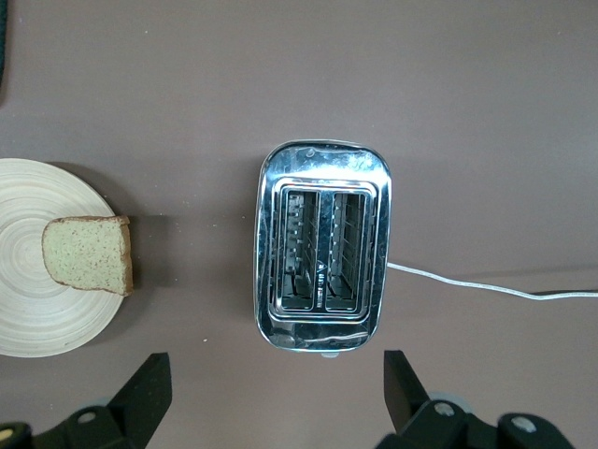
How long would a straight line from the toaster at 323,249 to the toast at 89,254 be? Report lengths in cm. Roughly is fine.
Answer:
36 cm
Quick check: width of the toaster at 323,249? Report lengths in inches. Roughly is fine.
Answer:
6 in
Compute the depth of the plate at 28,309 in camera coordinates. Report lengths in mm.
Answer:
567 mm
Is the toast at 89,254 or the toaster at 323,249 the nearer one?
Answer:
the toaster
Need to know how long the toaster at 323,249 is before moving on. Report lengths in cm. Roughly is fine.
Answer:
25 cm
